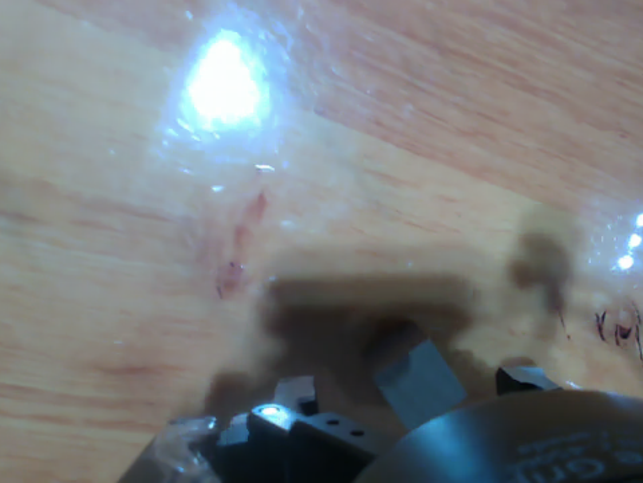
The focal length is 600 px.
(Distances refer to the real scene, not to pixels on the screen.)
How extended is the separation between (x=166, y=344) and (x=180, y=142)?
9.0 centimetres

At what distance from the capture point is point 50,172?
25.9cm

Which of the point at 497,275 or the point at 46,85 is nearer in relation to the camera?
the point at 46,85

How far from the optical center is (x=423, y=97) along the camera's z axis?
10.75 inches

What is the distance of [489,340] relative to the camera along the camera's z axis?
285mm

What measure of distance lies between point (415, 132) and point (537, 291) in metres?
0.093

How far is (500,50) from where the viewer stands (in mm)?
275

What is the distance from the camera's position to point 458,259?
0.921ft

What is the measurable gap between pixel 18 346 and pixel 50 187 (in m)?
0.072

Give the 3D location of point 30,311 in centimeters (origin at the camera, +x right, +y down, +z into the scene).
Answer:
(-12.8, 3.1, 26.3)

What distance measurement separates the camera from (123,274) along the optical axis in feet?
0.872

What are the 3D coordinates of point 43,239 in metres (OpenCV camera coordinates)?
(-0.121, -0.001, 0.261)

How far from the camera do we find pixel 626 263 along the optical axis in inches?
11.40

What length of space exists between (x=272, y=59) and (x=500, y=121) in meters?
0.106

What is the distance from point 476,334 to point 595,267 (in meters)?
0.064

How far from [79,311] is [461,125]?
7.46 inches

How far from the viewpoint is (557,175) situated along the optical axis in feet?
0.926

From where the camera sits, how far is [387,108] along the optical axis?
272 mm

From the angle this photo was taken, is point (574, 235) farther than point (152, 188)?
Yes

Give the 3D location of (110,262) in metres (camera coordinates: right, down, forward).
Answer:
(-0.093, 0.009, 0.265)
